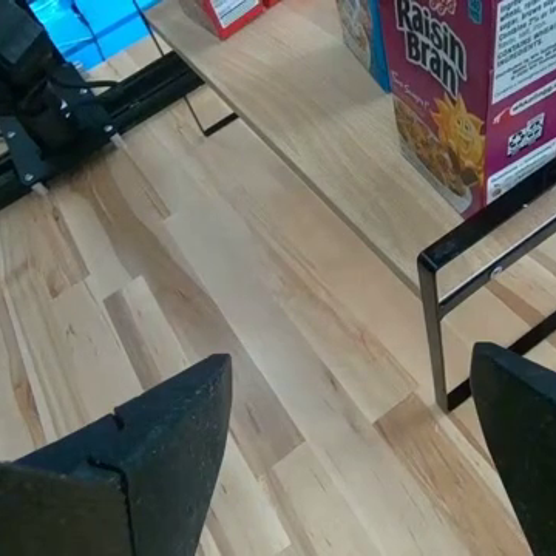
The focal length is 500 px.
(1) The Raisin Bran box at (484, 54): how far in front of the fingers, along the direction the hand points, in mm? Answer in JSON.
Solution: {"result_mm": 78}
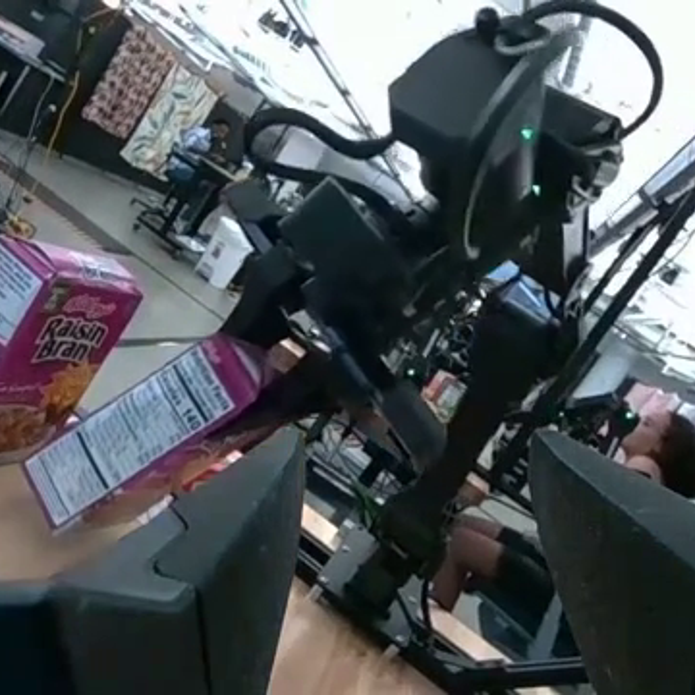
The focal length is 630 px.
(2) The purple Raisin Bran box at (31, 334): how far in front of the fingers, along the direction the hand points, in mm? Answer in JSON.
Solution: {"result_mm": 195}
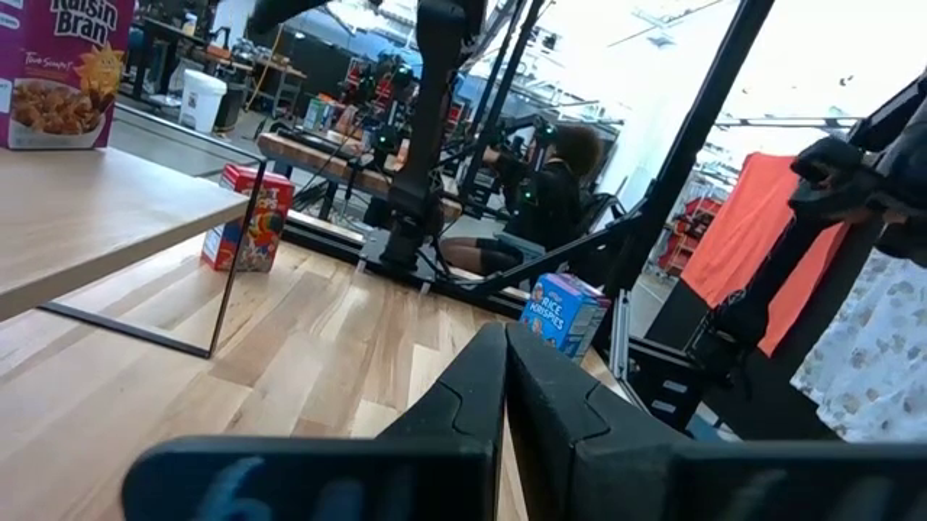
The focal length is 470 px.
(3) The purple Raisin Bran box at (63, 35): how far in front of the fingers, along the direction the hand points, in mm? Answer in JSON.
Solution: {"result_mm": 209}
